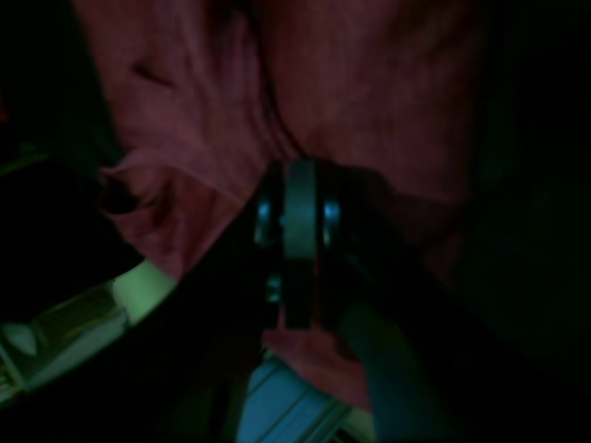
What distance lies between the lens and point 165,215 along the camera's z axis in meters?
0.207

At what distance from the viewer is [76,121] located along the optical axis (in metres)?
0.329

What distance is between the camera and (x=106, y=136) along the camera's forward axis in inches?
11.83

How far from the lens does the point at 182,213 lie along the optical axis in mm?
202

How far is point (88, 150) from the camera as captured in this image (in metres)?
0.338

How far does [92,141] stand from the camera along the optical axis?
0.325 m

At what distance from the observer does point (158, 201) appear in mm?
200
